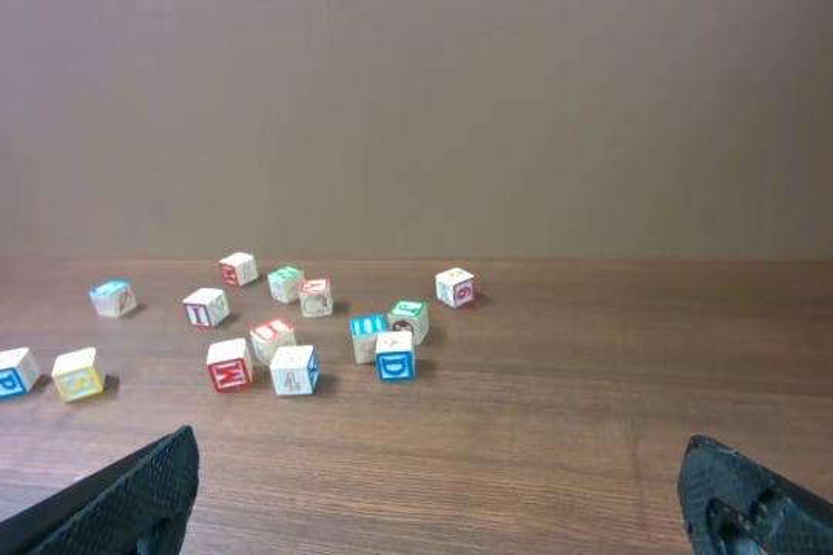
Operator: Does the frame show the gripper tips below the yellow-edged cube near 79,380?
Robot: yes
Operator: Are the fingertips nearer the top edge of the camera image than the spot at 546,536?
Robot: yes
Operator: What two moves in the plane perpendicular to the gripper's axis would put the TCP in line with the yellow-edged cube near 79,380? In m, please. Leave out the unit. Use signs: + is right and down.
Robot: -0.307, 0.184
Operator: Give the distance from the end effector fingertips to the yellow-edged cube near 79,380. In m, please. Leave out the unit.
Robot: 0.449
